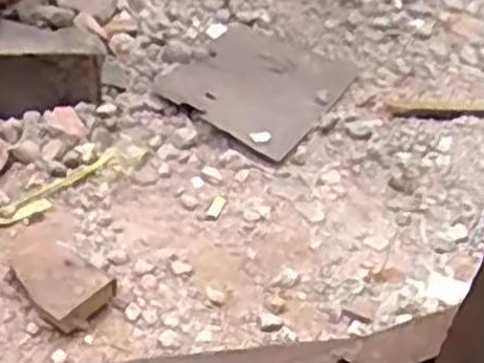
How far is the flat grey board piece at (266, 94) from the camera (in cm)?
89.0
